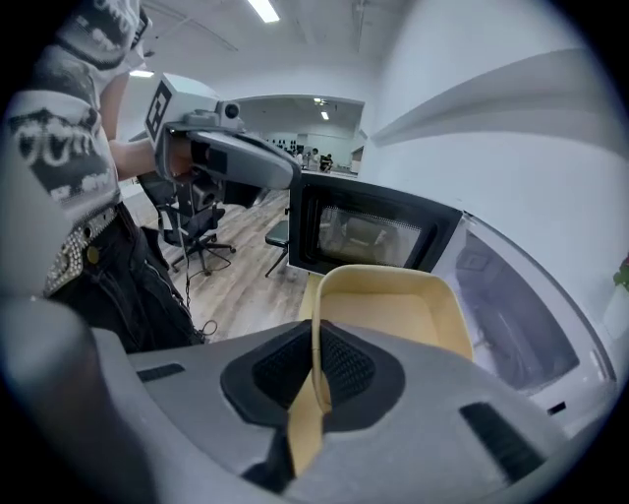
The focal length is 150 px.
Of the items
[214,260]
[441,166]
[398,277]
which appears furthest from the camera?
[214,260]

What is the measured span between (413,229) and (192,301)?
1.443m

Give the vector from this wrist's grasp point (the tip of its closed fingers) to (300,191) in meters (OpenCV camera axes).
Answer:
(-0.025, -0.170, 0.184)

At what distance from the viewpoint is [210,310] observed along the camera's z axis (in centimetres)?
93.5

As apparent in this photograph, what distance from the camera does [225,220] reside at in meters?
2.099

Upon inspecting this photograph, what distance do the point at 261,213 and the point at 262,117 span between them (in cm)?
392.8

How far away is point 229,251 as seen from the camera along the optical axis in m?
1.547

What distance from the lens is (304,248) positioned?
1.198 ft

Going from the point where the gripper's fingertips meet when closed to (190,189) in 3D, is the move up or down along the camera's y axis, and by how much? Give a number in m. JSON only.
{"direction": "up", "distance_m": 0.117}

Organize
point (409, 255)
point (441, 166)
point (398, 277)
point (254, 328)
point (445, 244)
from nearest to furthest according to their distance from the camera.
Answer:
point (398, 277) < point (445, 244) < point (409, 255) < point (441, 166) < point (254, 328)

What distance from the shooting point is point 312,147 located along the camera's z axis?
161.45 inches

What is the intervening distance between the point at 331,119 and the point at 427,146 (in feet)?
13.746

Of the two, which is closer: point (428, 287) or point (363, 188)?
point (428, 287)

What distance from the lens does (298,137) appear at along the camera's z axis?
4004 mm

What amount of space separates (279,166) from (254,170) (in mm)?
21

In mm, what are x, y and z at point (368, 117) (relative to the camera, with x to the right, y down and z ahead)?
(930, -2339, 2058)

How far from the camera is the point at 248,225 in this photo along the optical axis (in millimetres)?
2086

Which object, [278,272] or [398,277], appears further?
[278,272]

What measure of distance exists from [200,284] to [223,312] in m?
0.397

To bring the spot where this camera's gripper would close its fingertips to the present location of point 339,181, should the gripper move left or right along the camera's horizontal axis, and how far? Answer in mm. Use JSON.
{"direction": "right", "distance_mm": 51}

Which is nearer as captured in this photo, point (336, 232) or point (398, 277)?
point (398, 277)

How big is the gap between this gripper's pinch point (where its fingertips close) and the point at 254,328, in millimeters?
1032

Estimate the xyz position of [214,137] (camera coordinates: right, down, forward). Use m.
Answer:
(-0.083, -0.091, 0.090)

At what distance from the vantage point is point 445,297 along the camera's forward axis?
0.136 metres

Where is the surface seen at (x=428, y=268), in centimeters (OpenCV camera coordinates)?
(25.9, 4.5, 29.4)

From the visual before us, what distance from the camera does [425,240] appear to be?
27.7 cm

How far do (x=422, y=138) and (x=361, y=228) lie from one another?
1.232 meters
